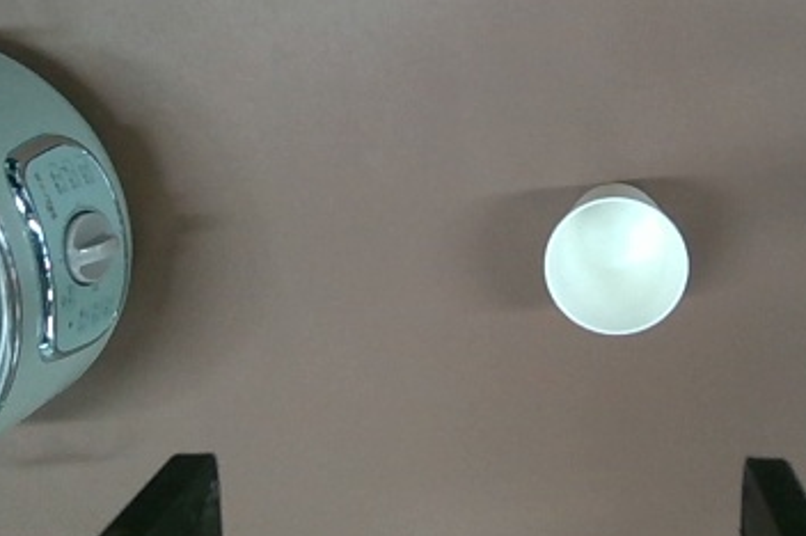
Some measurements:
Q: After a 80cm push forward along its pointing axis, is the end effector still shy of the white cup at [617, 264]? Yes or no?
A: No
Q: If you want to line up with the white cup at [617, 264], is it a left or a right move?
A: Right
